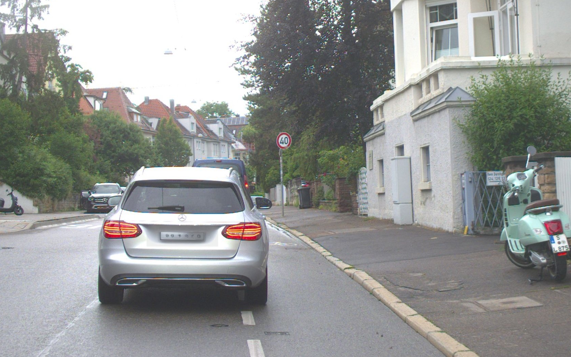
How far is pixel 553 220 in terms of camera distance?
41.0 feet

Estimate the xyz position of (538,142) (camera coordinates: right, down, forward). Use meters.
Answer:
(4.33, -0.61, 20.04)

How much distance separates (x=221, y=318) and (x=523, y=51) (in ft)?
45.0

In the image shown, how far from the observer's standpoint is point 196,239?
1126cm

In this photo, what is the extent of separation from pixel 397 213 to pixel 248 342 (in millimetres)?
18883

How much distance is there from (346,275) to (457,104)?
566cm

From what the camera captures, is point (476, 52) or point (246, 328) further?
point (476, 52)

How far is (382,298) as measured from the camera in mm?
13073

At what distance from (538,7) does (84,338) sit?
1411 cm

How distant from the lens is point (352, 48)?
106 feet

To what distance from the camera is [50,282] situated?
14519 mm

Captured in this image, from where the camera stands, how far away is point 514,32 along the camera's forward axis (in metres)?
23.8

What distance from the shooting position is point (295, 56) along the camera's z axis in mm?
33888

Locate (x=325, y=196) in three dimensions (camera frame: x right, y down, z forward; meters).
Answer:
(1.63, 0.75, 47.88)

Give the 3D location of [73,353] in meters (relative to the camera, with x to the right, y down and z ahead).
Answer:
(-1.67, 1.37, 9.22)

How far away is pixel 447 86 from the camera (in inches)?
879

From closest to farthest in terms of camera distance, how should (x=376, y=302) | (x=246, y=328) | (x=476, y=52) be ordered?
(x=246, y=328) < (x=376, y=302) < (x=476, y=52)

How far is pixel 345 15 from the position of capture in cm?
3419

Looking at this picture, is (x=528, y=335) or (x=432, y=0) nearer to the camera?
(x=528, y=335)

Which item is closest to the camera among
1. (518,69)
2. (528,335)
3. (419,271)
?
(528,335)

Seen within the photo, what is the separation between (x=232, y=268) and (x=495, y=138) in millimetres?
9861

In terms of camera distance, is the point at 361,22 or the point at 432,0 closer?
the point at 432,0

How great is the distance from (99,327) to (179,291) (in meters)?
1.11
